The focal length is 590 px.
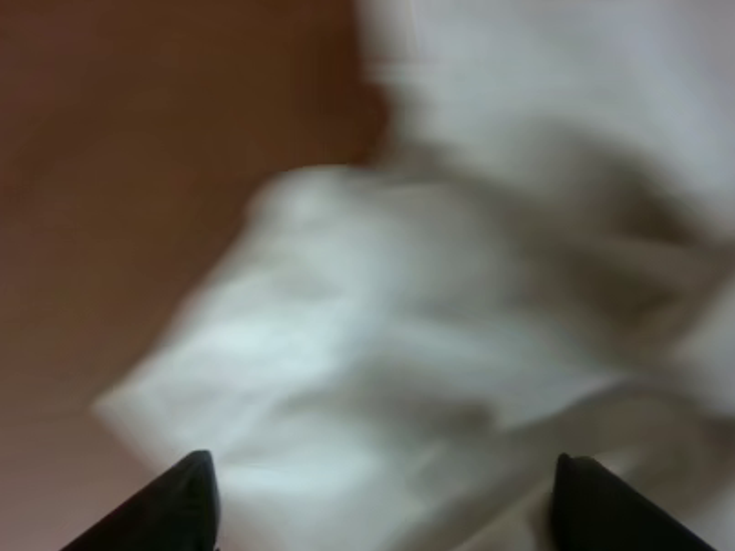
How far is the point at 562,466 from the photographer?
0.302 feet

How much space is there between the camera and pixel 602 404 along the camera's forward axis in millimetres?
112

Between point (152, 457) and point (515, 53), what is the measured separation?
113 mm

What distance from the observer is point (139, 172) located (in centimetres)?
13.6

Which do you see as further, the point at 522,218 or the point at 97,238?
the point at 97,238

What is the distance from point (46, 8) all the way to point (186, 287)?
0.077 meters

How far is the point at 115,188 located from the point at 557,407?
10.7 cm

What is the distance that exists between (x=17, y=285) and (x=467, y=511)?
114mm

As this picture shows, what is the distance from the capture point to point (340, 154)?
0.125 meters

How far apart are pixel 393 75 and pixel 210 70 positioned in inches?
1.66

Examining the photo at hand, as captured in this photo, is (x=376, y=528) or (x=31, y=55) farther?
(x=31, y=55)

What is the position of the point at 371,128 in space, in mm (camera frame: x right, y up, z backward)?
(1, 31, -124)

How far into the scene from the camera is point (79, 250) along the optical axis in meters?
0.139

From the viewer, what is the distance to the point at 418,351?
0.118 meters

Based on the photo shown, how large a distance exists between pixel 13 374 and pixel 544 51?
0.137 m

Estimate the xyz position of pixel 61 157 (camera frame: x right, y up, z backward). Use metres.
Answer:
(-0.071, 0.028, -0.141)

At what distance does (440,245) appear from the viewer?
0.117 metres

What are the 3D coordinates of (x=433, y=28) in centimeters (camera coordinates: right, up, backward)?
(1.3, 4.8, -11.3)

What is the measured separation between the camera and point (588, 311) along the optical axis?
0.112m

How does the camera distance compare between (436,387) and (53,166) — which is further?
(53,166)

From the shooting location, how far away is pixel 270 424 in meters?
0.126
